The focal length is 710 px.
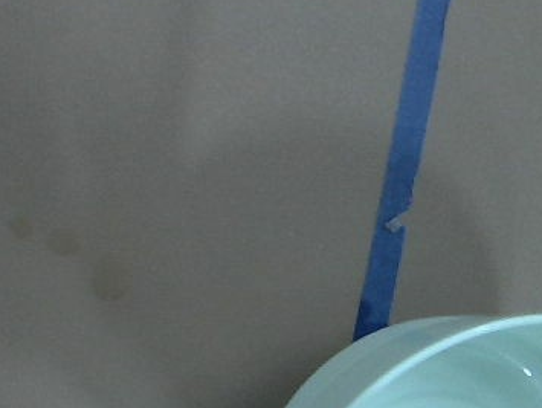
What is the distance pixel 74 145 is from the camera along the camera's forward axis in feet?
0.58

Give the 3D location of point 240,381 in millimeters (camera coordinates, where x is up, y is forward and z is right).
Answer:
(-50, 199, -9)

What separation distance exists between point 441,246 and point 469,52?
55 millimetres

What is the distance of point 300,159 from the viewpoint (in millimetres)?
195

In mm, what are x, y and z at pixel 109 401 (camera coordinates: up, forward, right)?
(-54, 191, -44)

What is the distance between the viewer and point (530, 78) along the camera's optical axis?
209 millimetres

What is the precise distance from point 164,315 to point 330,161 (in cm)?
6.2

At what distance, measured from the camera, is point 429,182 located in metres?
0.21

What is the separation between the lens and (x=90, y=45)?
17.6 centimetres

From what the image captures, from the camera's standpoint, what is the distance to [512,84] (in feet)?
0.68

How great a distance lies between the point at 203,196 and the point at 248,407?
62 mm

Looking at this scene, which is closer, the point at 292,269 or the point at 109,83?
the point at 109,83

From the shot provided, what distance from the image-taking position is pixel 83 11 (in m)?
0.17

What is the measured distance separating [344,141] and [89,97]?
0.229 feet

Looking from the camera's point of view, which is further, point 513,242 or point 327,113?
point 513,242

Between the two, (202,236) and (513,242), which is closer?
(202,236)

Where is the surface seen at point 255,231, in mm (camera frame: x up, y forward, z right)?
(-8, 195, -4)

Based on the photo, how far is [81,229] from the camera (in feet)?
0.60

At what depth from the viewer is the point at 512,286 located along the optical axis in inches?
8.58

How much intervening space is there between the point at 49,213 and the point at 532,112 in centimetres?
13.8

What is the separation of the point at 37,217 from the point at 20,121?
25 millimetres
